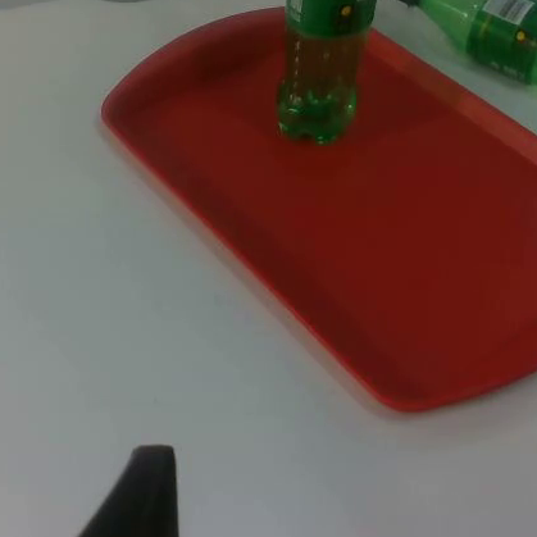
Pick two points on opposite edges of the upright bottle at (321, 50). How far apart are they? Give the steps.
Physical span ≈ 5.3 cm
Opposite edges: (286, 47), (361, 54)
Span in the image = sqrt((361 - 286)^2 + (54 - 47)^2) = 75 px
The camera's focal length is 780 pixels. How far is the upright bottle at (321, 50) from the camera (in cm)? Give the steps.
Distance = focal length * physical span / span in the image = 780 * 5.3 / 75 = 55.1 cm
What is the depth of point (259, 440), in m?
0.439
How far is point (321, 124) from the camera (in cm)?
59.2
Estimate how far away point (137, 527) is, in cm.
8.9
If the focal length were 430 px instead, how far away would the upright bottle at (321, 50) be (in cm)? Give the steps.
Distance = focal length * physical span / span in the image = 430 * 5.3 / 75 = 30.4 cm
